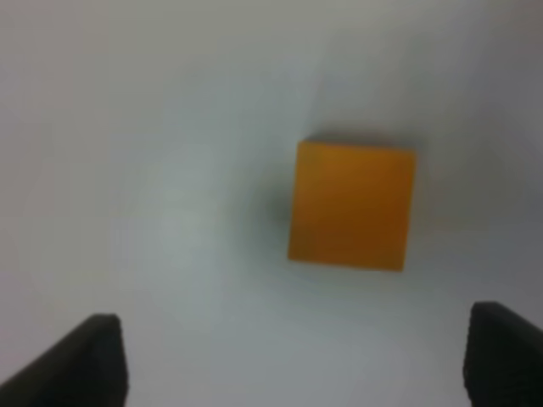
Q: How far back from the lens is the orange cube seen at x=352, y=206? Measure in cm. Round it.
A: That's 17 cm.
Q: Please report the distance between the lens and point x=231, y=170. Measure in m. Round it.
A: The depth is 0.21 m.
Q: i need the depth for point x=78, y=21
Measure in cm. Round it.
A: Maybe 21 cm.
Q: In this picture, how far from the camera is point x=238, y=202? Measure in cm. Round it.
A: That's 21 cm.
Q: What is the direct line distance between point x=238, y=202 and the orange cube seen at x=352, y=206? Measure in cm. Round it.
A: Just about 6 cm.
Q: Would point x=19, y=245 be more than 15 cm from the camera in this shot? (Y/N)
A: Y
